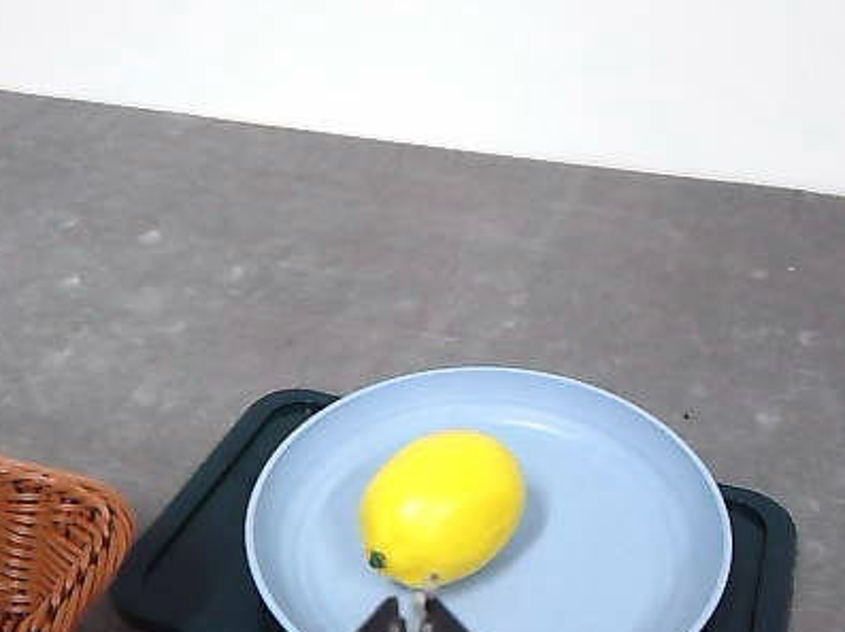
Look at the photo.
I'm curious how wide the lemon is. 7.1 centimeters
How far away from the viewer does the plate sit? 40.3 centimeters
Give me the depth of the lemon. 36.3 centimeters
